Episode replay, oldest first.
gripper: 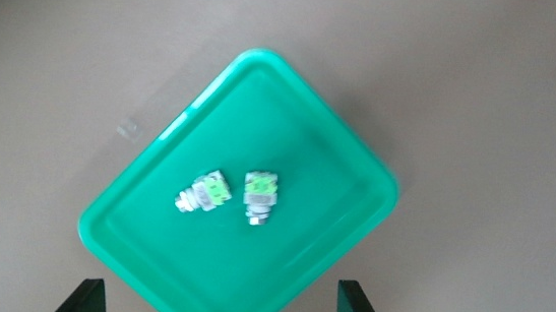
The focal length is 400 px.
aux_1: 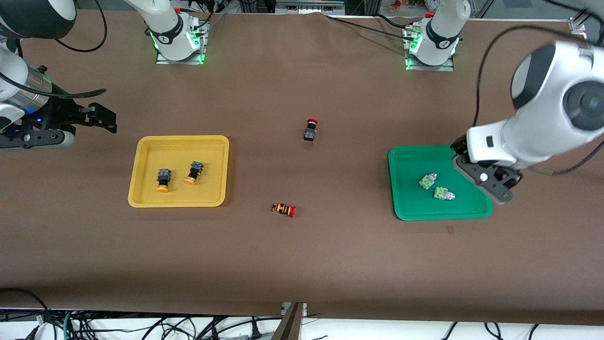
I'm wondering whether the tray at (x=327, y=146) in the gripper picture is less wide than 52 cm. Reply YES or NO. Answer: YES
